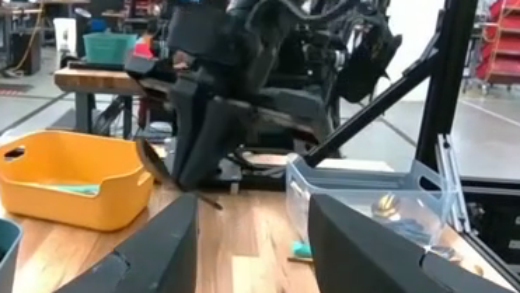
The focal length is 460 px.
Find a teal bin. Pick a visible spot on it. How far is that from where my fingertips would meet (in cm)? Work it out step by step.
Where the fingertips would meet: at (259, 216), depth ≈ 11.0 cm
Teal bin: at (107, 48), depth ≈ 193.0 cm
Ahead = object depth - fingertip depth = 193.0 - 11.0 = 182.0 cm
Right of the fingertips ≈ -47.8 cm
Down from the fingertips ≈ -39.6 cm
Distance = sqrt(ahead^2 + right^2 + down^2) = sqrt(182.0^2 + (-47.8)^2 + (-39.6)^2) = 192.3 cm
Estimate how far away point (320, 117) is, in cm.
33.6
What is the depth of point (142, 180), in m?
0.593
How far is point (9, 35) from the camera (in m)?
5.210
